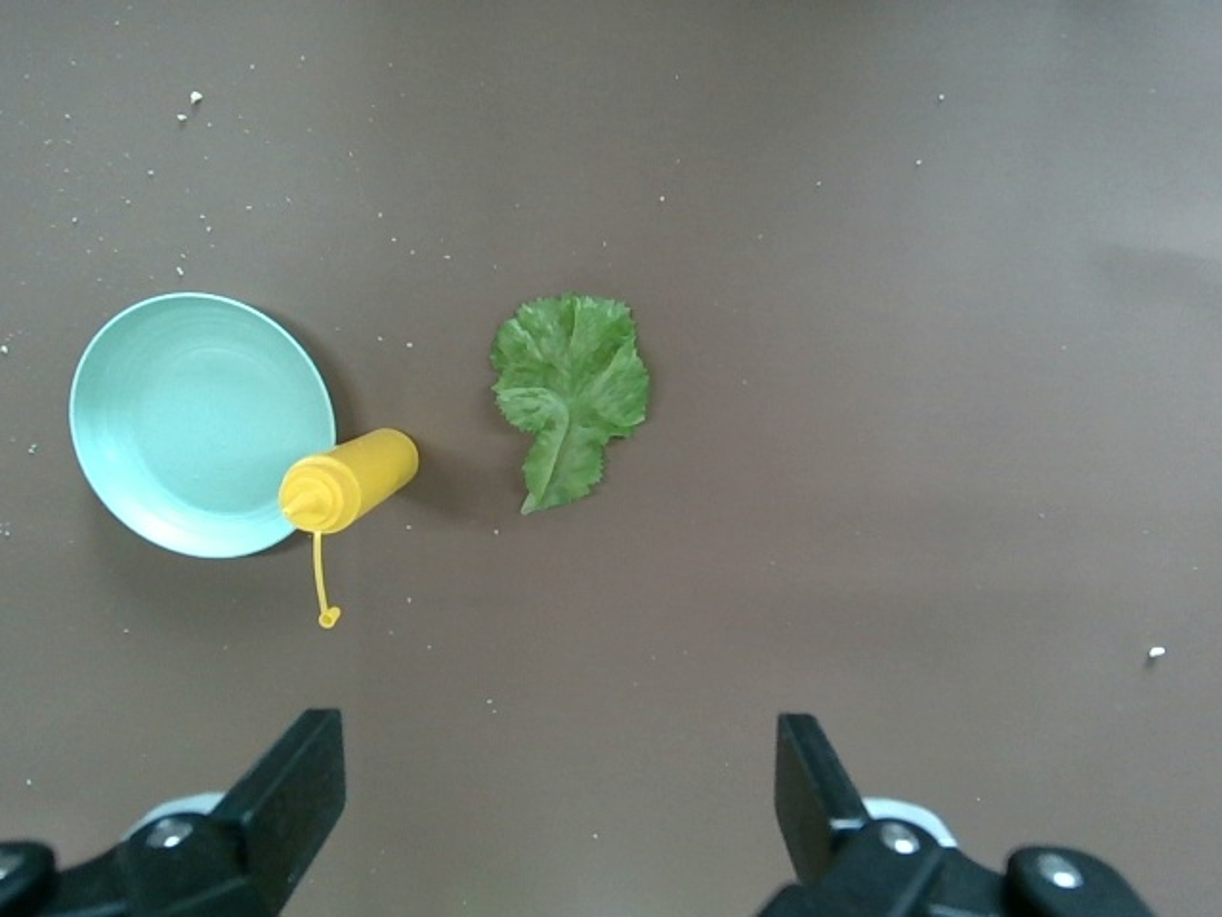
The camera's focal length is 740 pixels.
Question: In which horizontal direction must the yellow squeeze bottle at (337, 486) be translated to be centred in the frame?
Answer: right

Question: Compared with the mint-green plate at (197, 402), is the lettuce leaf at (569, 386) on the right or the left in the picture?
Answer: right

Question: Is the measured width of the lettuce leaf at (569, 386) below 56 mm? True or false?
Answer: false

